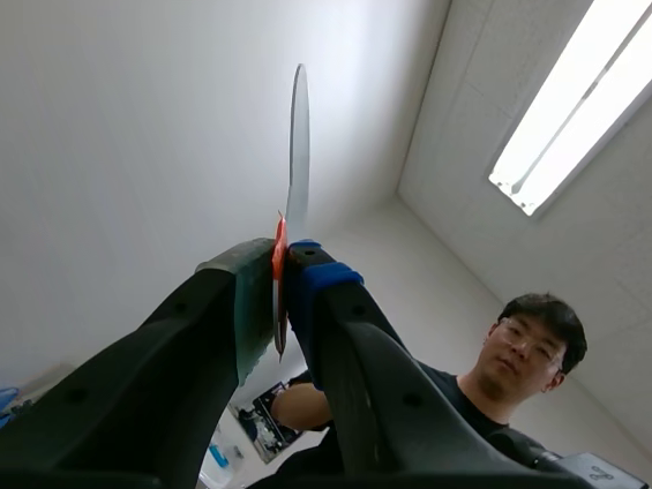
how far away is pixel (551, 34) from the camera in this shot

I'd estimate 1386 millimetres.

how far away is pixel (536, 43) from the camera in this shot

I'd estimate 1448 millimetres.

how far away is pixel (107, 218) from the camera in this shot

I'd estimate 1405 millimetres.

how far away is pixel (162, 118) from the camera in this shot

I'd estimate 1242 millimetres.

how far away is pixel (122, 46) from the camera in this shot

I'd estimate 1023 millimetres.

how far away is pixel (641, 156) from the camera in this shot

I'd estimate 1353 millimetres.

